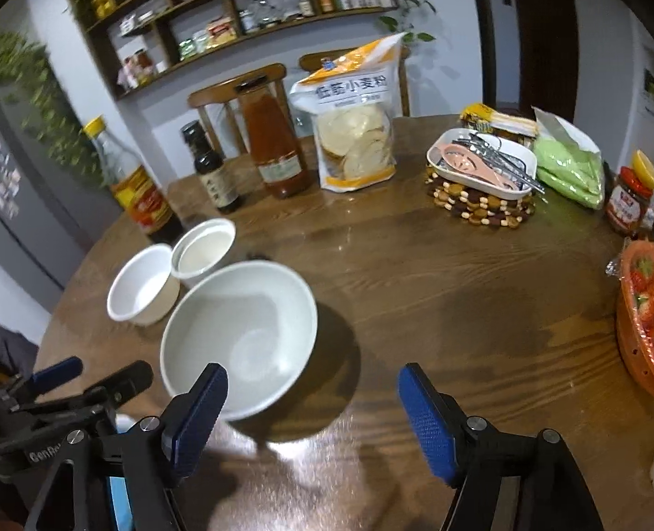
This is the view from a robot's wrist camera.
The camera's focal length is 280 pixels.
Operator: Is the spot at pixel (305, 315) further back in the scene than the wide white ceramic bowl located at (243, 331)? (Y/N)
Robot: N
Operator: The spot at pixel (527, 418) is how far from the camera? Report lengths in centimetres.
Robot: 15.8 centimetres
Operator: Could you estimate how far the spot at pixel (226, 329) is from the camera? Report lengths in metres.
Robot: 0.252 metres
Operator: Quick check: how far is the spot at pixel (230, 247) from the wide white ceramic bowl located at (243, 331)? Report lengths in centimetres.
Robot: 8.3 centimetres
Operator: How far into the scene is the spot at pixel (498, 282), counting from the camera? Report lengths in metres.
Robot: 0.247 metres
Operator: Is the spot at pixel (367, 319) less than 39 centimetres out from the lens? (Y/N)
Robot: Y
